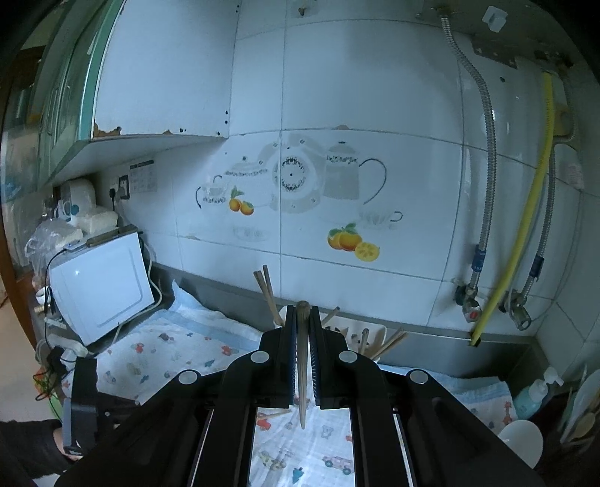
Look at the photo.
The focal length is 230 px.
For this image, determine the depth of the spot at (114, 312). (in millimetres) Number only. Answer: 492
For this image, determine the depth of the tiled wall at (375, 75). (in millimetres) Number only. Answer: 290
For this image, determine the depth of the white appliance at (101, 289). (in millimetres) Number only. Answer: 450
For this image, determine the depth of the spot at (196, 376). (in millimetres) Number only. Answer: 65
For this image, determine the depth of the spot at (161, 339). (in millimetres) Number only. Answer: 496
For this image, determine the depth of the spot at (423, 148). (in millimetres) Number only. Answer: 311
